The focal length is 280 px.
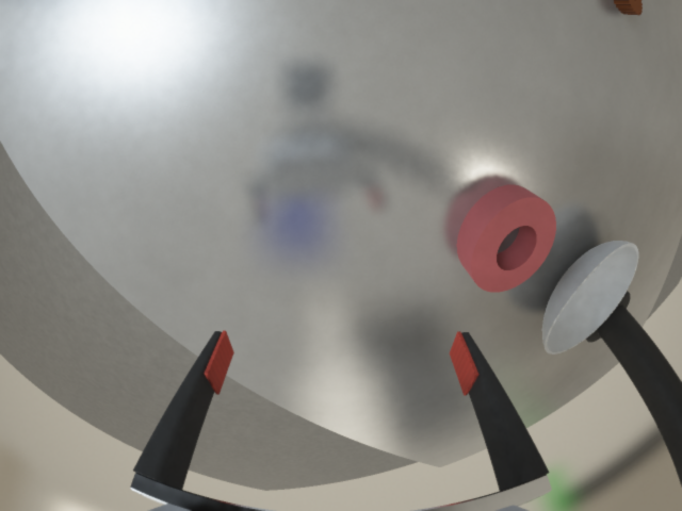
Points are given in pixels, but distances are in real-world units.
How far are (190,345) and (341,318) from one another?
12.1 centimetres

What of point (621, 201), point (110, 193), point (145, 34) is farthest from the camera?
point (621, 201)

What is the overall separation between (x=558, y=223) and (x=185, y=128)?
0.242 metres

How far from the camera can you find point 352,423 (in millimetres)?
291

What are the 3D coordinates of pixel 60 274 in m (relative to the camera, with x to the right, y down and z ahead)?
(-1.476, 0.098, 0.912)

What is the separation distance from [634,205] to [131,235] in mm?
419

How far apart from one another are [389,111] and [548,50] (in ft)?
0.355

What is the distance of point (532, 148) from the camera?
12.7 centimetres

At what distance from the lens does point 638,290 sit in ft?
0.840

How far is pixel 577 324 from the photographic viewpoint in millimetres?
216

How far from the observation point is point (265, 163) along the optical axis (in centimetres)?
12.0

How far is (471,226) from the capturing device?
0.142 meters

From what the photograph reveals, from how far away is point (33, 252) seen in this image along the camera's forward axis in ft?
2.669

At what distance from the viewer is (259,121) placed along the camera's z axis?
0.358ft

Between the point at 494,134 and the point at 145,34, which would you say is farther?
the point at 494,134

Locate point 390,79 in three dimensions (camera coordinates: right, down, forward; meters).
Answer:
(0.022, -0.078, 0.104)

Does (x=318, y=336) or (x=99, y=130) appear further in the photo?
(x=318, y=336)

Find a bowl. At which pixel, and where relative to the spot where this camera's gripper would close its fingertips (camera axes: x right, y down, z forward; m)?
(589, 296), offset (0.267, 0.009, 0.108)
